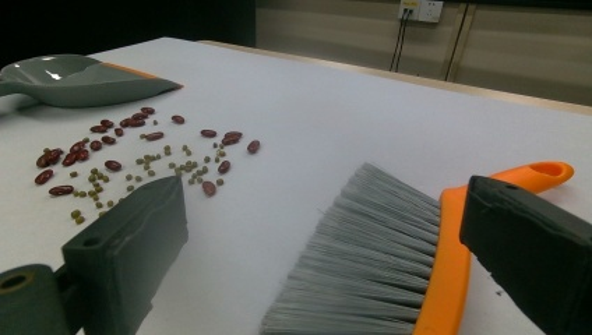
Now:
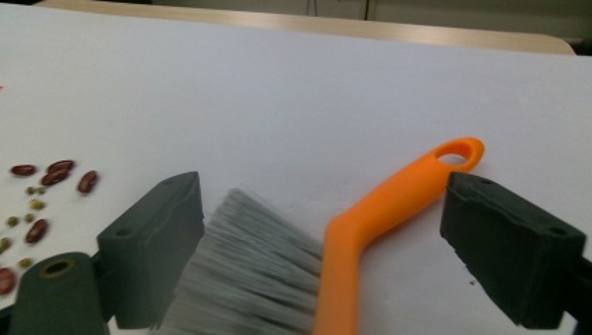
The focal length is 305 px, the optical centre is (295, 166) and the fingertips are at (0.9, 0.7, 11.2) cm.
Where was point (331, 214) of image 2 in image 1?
[443, 186]
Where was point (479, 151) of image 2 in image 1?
[569, 172]
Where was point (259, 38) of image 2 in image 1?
[369, 81]
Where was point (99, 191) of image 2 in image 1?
[262, 154]
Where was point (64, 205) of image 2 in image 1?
[239, 157]
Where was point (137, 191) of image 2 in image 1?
[289, 158]
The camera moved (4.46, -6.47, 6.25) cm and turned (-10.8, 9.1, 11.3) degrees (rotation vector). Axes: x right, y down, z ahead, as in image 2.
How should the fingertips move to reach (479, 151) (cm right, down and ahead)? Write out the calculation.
Match in image 1: (569, 172)
Lens distortion: small
With the camera's turn undone = (569, 172) rotated by (10.8, -9.1, -11.3) degrees = (489, 72)
Shift in y = 72 − 151 = -79 px
Pixels from centre = 72 − 166 = -94 px
Depth = (focal length × move down − pixels from centre × move ahead) ÷ shift = (305 × (-6.47) − (-94) × 6.25) ÷ (-79) = (-1973.35 − (-587.5)) ÷ (-79) = -1385.85 ÷ (-79) = 17.5 cm
Right of the camera = (x − centre x) × depth ÷ focal length = (479 − 295) × 17.5 ÷ 305 = 10.6 cm
Down from the camera = (y − centre y) × depth ÷ focal length = (151 − 166) × 17.5 ÷ 305 = -0.9 cm
Offset = (right, down, depth) − fingertips = (10.6, -0.9, 17.5) − (0.9, 0.7, 11.2) = (9.7, -1.6, 6.3) cm
Would closing now pinch that exact spot? no
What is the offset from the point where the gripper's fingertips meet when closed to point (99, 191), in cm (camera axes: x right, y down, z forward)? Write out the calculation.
Match in image 1: (262, 154)
Lens distortion: small
With the camera's turn undone = (262, 154) rotated by (10.8, -9.1, -11.3) degrees = (203, 106)
Shift in x = 203 − 99 = 104 px
Pixels from centre = 203 − 295 = -92 px
Depth = (focal length × move right − pixels from centre × move ahead) ÷ shift = (305 × 4.46 − (-92) × 6.25) ÷ 104 = (1360.3 − (-575)) ÷ 104 = 1935.3 ÷ 104 = 18.6 cm
Right of the camera = (x − centre x) × depth ÷ focal length = (99 − 295) × 18.6 ÷ 305 = -12.0 cm
Down from the camera = (y − centre y) × depth ÷ focal length = (191 − 166) × 18.6 ÷ 305 = 1.5 cm
Offset = (right, down, depth) − fingertips = (-12.0, 1.5, 18.6) − (0.9, 0.7, 11.2) = (-12.9, 0.8, 7.4) cm
Would closing now pinch that exact spot? no
